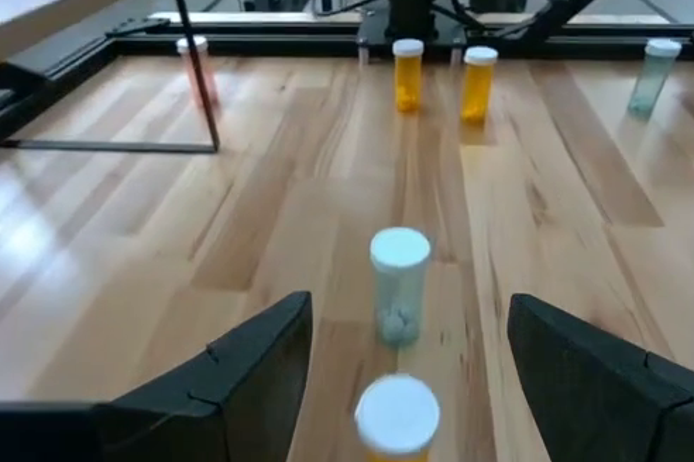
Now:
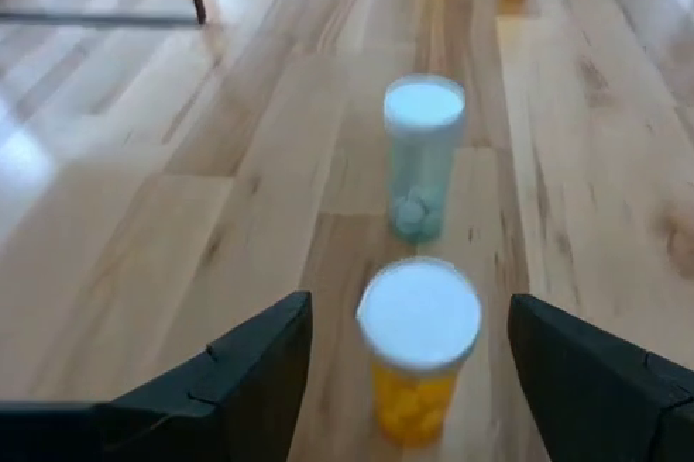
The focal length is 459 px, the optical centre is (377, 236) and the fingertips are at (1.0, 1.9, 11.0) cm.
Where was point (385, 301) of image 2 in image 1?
[376, 409]
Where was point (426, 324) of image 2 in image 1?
[404, 425]
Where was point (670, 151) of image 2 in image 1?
[598, 263]
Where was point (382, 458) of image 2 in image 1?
out of view
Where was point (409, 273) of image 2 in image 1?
[392, 386]
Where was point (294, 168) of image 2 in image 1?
[297, 281]
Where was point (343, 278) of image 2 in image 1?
[340, 378]
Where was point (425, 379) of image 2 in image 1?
[403, 460]
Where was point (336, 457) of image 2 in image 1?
out of view
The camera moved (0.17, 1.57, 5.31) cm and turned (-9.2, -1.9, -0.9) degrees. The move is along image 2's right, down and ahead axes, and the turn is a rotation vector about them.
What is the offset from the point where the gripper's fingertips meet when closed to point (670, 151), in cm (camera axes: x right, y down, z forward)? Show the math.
Match in image 1: (598, 263)
Lens distortion: small
Corrected for the turn = (598, 263) rotated by (9.2, 1.9, 0.9) degrees = (618, 193)
Shift in x = 618 - 670 = -52 px
Pixels from centre = 618 - 377 = 241 px
Depth = (focal length * move right - pixels from centre * move ahead) / shift = (459 * 0.17 - 241 * 5.31) / (-52) = (78.03 - 1279.71) / (-52) = -1201.68 / (-52) = 23.1 cm
Right of the camera ~ 14.9 cm
Down from the camera ~ -4.3 cm
Offset = (right, down, depth) - fingertips = (14.9, -4.3, 23.1) - (1.0, 1.9, 11.0) = (13.9, -6.2, 12.1) cm
Is that point where the fingertips would close? no
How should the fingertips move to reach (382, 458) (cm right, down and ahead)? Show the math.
Match in image 1: out of view, so can't triangulate
Estimated depth ~ 14.0 cm
Right of the camera = (x - centre x) * depth / focal length = (382 - 377) * 14.0 / 459 = 0.2 cm
Down from the camera = (y - centre y) * depth / focal length = (458 - 236) * 14.0 / 459 = 6.8 cm
Offset = (right, down, depth) - fingertips = (0.2, 6.8, 14.0) - (1.0, 1.9, 11.0) = (-0.8, 4.9, 3.0) cm
Is that point where the fingertips would close? no
